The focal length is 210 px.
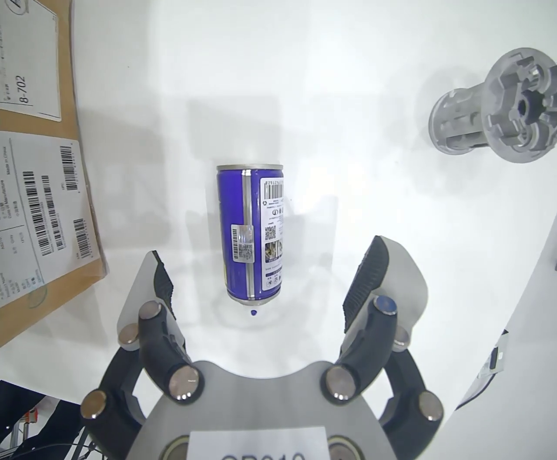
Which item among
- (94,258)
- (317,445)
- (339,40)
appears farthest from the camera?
(94,258)

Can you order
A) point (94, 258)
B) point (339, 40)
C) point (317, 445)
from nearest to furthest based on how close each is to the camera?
1. point (317, 445)
2. point (339, 40)
3. point (94, 258)

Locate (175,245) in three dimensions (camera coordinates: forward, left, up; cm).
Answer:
(18.8, 8.5, -1.8)

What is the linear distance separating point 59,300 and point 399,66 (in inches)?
11.66

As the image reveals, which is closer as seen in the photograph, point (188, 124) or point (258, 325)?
point (188, 124)

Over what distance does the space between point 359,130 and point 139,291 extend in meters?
0.170

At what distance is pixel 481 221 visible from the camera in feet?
0.543

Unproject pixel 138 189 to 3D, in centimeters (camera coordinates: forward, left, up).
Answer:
(17.5, 11.1, 3.1)

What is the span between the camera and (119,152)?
16.7 cm

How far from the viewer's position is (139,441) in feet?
0.158

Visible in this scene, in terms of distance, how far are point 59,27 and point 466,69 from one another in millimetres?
298

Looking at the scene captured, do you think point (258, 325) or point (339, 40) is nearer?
point (339, 40)

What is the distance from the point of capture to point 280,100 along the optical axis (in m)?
0.152

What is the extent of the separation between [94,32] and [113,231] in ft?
0.517

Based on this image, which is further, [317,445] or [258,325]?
[258,325]

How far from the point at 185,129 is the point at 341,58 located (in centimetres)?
12.5

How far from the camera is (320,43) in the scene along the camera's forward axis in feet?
0.458

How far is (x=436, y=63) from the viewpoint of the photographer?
138 millimetres

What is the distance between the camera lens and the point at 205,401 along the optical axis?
55mm

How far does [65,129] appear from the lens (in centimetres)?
14.8

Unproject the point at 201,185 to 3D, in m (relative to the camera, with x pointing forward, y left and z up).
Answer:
(0.172, 0.057, 0.032)

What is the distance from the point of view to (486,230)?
167 mm

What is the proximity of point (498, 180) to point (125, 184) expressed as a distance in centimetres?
30.6
